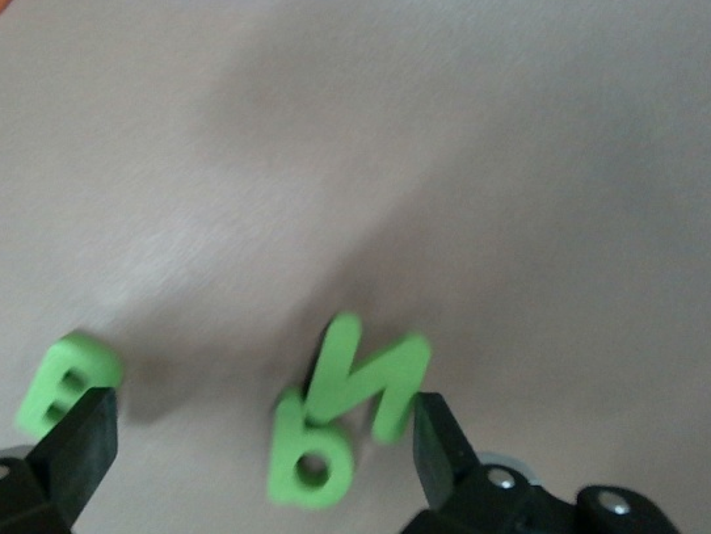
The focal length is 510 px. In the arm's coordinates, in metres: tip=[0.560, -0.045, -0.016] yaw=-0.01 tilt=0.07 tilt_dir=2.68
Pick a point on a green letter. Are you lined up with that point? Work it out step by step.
Green letter: at (291, 484)
Spot straight below the gripper: (266, 416)
Error right in the image: about 0.009 m
Error up in the image: about -0.013 m
Image right, in the arm's axes = (cos(yaw), sin(yaw)) = (cos(-0.01), sin(-0.01)) = (1.000, -0.010)
Image up, in the arm's axes = (-sin(yaw), cos(yaw)) = (0.010, 1.000)
Move = error right * image right + error up * image up = 0.009 * (1.000, -0.010) + (-0.013) * (0.010, 1.000) = (0.009, -0.013) m
New position = tip + move = (0.560, -0.045) + (0.009, -0.013) = (0.569, -0.058) m
Distance to move = sqrt(0.009^2 + (-0.013)^2) = 0.016 m
Lined up (within 0.02 m)? 0.016 < 0.02, so yes
